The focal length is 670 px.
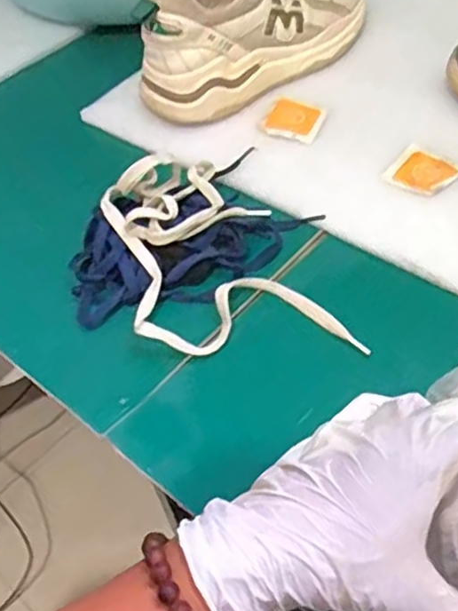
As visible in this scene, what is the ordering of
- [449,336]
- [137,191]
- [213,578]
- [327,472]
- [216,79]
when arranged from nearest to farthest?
[213,578]
[327,472]
[449,336]
[137,191]
[216,79]

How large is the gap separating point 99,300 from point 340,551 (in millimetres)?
233

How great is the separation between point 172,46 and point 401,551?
15.83 inches

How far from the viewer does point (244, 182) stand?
51.6cm

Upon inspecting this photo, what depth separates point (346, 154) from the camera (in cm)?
52.2

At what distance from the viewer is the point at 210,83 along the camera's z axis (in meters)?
0.544

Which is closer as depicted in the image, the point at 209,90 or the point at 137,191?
the point at 137,191

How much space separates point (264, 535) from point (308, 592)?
0.105 feet

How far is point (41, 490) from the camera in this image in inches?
48.64

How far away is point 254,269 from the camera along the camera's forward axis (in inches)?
18.20

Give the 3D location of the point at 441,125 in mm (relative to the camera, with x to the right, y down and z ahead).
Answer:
(170, -144, 530)

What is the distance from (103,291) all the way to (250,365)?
0.364ft

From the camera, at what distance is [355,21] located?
61.4 centimetres

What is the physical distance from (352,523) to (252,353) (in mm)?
146

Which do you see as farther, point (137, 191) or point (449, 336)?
point (137, 191)

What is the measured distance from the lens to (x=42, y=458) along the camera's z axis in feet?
4.059

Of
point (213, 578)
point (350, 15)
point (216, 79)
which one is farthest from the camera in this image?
point (350, 15)

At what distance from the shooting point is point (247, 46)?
545 millimetres

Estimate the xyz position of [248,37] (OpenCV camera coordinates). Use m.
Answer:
(0.016, -0.216, 0.543)

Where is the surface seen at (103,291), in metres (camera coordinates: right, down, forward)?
(-0.083, -0.009, 0.452)

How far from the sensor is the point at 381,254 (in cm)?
46.4

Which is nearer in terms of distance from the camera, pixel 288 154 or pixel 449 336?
pixel 449 336

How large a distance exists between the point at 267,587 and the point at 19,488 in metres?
1.031
